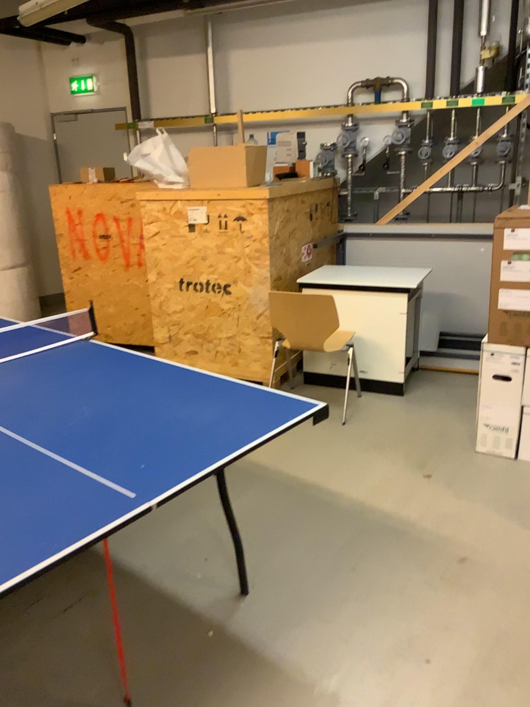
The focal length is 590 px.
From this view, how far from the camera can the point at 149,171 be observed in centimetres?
391

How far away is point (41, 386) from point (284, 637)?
4.10 feet

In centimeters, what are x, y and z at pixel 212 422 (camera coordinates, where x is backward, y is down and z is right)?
(-185, 24, -16)

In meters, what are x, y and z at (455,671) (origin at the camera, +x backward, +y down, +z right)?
(-1.82, 1.01, 0.60)

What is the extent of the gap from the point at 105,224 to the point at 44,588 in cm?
327

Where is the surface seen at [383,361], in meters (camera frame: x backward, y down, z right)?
(-3.88, 0.11, 0.79)

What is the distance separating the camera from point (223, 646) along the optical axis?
194 cm

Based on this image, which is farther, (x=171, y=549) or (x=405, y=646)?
(x=171, y=549)

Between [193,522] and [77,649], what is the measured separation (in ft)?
2.56

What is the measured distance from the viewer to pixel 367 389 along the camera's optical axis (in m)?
4.07

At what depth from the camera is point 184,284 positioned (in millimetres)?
4109

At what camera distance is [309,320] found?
344 centimetres

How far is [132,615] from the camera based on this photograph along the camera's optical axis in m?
2.07

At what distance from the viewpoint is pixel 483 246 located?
462 centimetres

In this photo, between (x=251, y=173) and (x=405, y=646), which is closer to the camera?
(x=405, y=646)

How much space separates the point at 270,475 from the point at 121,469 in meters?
1.52

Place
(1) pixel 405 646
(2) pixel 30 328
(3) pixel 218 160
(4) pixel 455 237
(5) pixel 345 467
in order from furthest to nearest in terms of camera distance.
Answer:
(4) pixel 455 237, (3) pixel 218 160, (5) pixel 345 467, (2) pixel 30 328, (1) pixel 405 646

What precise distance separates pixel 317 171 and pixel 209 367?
184cm

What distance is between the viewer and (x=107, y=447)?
1718 millimetres

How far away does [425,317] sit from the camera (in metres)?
4.71

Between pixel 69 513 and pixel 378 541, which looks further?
pixel 378 541

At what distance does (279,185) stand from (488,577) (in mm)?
2795

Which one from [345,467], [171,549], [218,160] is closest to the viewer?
[171,549]
